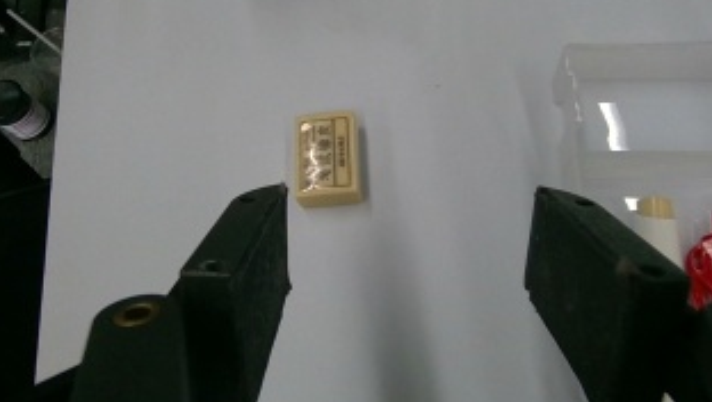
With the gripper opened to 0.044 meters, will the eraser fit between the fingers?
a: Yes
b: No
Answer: a: Yes
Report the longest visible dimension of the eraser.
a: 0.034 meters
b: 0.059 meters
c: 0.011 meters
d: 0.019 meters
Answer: a: 0.034 meters
